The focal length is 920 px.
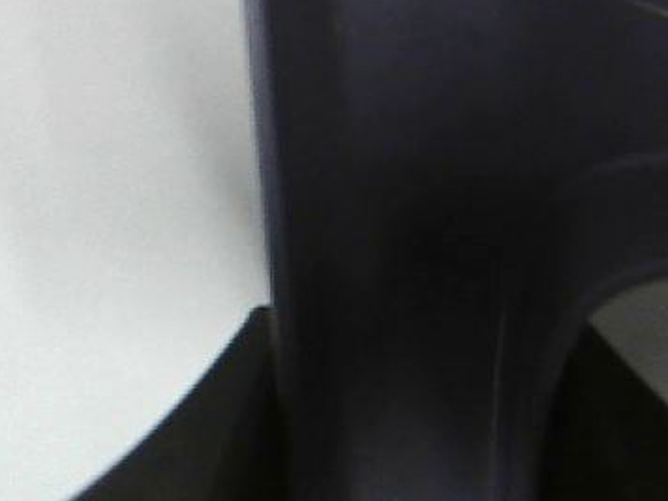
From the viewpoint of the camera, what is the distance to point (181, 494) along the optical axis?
81 millimetres

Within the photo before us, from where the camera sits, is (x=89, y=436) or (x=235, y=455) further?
(x=89, y=436)

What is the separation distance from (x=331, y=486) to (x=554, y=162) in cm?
5.5

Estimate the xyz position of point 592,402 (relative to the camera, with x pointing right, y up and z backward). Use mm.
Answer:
(25, -15, -93)

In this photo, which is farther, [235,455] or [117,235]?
[117,235]

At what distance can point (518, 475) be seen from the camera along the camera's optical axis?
12.4 cm

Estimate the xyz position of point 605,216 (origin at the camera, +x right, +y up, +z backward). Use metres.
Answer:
(0.033, 0.004, -0.112)

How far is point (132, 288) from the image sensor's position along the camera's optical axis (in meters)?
0.132

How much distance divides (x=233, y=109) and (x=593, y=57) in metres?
0.044

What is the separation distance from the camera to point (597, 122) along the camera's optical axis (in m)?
0.107

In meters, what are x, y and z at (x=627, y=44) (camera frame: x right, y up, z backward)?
(0.033, 0.023, -0.101)

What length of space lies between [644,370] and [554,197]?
0.029m

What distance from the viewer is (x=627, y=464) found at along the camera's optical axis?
82 mm

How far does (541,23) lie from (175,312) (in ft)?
0.211

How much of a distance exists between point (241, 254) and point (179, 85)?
2.4cm

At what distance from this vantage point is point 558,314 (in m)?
0.113

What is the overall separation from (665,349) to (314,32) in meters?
0.061

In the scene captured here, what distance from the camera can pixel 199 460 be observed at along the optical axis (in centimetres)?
8.6

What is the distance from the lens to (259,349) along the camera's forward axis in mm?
106

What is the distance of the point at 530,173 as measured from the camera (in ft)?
0.366
